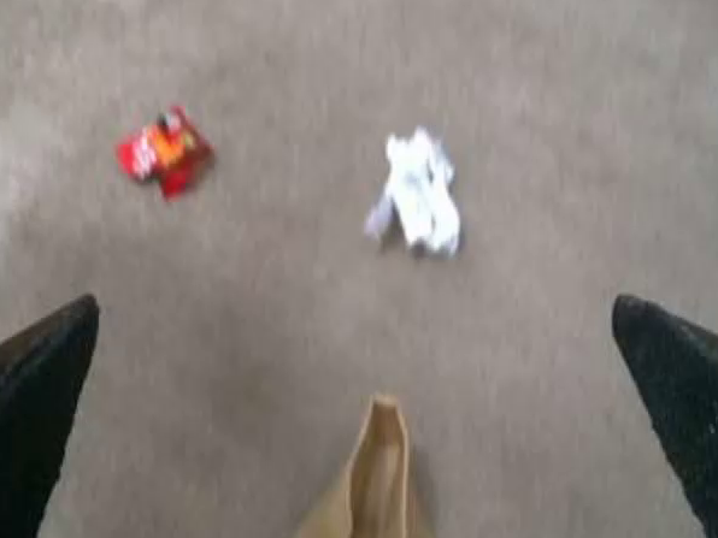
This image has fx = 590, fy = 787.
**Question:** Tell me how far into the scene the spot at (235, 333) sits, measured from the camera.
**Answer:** about 40.2 cm

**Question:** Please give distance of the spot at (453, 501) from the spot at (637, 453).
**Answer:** about 11.9 cm

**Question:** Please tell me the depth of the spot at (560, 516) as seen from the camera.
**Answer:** about 35.1 cm

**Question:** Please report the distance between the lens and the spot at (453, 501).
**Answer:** about 35.1 cm

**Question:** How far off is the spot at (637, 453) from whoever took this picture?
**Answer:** about 37.4 cm

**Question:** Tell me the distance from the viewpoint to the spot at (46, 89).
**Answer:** about 54.5 cm

